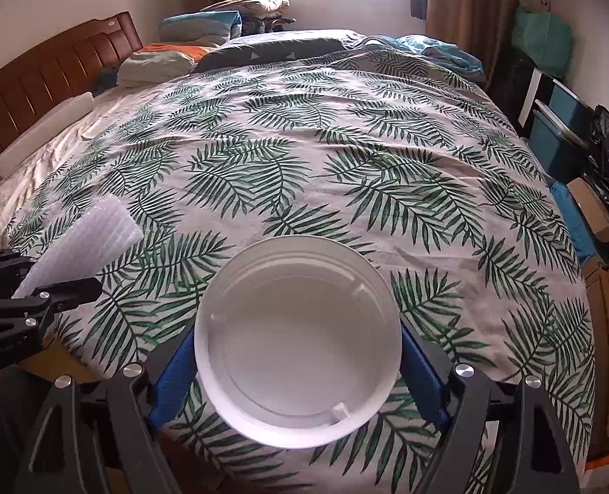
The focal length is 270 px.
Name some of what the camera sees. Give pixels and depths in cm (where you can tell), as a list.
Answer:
- bed (342, 155): 34.1 cm
- wooden headboard (39, 90)
- round white plastic bowl (297, 341): 11.2 cm

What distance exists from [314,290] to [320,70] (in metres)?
0.745

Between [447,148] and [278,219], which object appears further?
[447,148]

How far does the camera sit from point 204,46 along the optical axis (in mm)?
987

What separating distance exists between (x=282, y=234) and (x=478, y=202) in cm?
23.9

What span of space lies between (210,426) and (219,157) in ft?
1.098

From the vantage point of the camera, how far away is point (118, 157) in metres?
0.410

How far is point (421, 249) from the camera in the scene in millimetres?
235

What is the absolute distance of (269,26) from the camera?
4.104 feet

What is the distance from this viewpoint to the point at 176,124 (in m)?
0.483

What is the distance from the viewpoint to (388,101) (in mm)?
477

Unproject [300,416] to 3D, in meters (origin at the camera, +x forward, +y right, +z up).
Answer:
(0.091, -0.001, -0.068)

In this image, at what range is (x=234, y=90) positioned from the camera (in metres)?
0.574

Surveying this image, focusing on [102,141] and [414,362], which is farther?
[102,141]

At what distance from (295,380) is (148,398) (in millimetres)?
60

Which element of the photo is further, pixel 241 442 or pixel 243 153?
pixel 243 153

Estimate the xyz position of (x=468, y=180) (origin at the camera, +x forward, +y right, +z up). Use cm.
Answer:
(30.0, 21.9, 8.8)

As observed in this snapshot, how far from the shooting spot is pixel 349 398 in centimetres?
9.6
